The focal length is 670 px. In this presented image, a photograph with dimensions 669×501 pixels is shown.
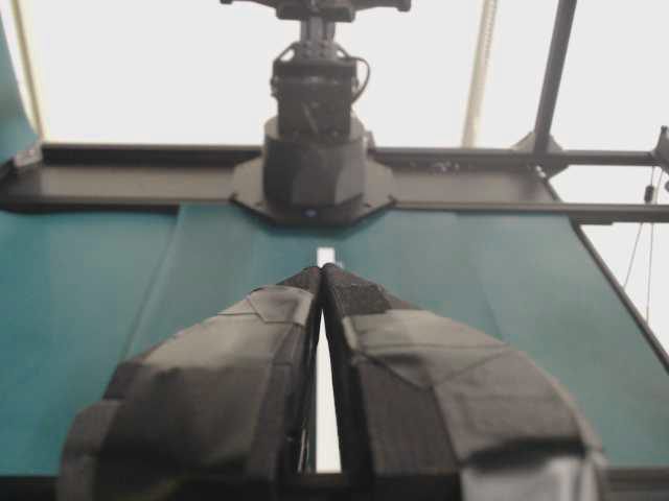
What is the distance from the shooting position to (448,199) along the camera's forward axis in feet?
2.57

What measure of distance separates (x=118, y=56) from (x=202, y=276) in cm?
73.8

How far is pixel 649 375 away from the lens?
517mm

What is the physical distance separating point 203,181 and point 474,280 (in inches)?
14.28

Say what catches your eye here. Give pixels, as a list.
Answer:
- board (325,256)

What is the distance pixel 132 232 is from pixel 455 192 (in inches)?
14.88

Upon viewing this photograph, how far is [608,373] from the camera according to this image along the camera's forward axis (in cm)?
51.7

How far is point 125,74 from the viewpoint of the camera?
1218 millimetres

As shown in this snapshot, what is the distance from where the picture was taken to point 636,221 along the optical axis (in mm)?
781

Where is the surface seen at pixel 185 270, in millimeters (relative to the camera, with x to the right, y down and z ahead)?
(-129, 23, 627)

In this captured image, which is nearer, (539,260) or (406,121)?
(539,260)

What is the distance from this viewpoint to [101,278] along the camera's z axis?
2.048 ft

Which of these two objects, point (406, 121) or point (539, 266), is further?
point (406, 121)

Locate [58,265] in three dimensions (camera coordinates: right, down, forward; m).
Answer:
(-0.256, 0.019, 0.643)

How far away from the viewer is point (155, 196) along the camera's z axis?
0.76 meters

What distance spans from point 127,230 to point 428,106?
0.75m

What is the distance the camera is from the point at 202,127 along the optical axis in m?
1.27

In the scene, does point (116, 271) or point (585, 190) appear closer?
point (116, 271)
